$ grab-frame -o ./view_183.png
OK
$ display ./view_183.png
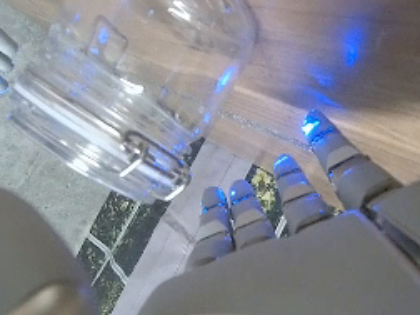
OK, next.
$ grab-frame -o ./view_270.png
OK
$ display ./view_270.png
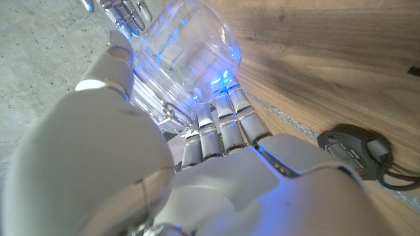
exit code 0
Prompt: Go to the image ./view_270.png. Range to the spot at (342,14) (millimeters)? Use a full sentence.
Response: The camera is separated from the spot at (342,14) by 124 mm.

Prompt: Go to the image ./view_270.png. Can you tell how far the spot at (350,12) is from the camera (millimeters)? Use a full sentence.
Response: The distance between the camera and the spot at (350,12) comes out to 119 mm.

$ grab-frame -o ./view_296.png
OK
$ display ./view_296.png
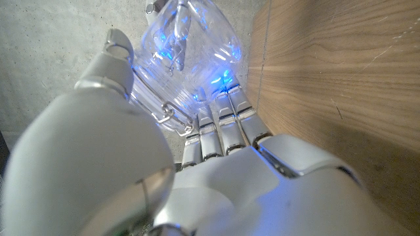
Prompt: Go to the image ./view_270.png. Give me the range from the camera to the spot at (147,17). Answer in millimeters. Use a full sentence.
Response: Seen from the camera, the spot at (147,17) lies at a depth of 291 mm.

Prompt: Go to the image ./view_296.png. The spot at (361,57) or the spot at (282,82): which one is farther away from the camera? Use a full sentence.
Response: Measured from the camera, the farther of the spot at (361,57) and the spot at (282,82) is the spot at (282,82).

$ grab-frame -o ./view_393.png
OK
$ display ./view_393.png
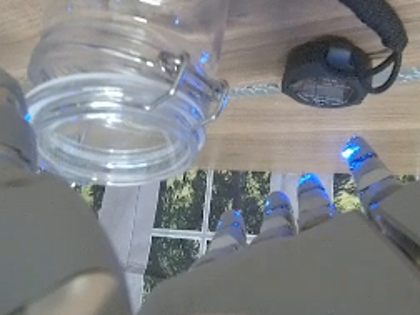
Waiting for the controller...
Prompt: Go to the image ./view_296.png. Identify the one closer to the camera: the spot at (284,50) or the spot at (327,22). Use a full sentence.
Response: Between the spot at (284,50) and the spot at (327,22), the one more in the foreground is the spot at (327,22).

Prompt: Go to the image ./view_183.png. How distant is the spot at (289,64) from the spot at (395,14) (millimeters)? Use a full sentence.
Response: The 3D distance between the spot at (395,14) and the spot at (289,64) comes to 83 mm.

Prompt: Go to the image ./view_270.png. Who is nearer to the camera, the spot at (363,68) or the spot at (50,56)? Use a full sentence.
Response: Of the spot at (363,68) and the spot at (50,56), nearest the camera position is the spot at (363,68).

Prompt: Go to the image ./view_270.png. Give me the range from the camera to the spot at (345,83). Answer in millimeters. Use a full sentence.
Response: The spot at (345,83) lies at roughly 147 mm from the camera.

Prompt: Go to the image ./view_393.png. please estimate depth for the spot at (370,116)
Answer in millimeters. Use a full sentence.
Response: Seen from the camera, the spot at (370,116) lies at a depth of 315 mm.

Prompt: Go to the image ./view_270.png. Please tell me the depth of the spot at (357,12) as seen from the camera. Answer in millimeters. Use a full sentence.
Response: The scene depth at the spot at (357,12) is 115 mm.

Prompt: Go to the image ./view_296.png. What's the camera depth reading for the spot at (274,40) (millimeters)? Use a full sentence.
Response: The spot at (274,40) appears at a camera distance of 467 mm.

